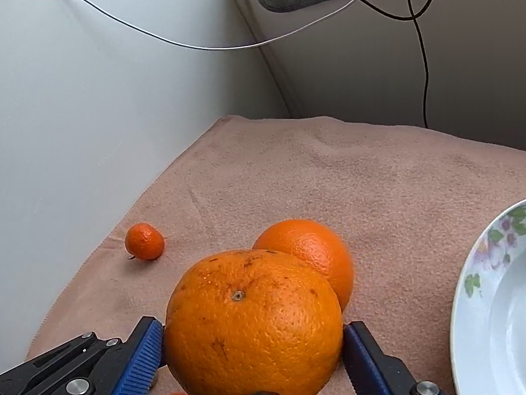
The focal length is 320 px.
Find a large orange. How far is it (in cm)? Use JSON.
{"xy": [251, 320], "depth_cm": 9.9}
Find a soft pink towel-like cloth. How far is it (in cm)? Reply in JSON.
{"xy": [409, 198], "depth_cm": 22.4}
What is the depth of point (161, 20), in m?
0.333
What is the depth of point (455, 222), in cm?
19.4
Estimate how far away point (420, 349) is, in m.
0.158
